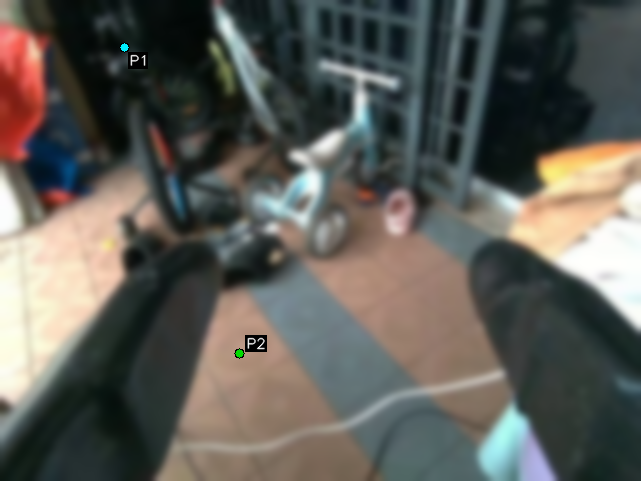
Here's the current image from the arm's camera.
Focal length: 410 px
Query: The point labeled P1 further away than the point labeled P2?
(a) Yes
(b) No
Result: a
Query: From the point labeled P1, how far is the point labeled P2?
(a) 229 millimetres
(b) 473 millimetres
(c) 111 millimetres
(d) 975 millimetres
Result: d
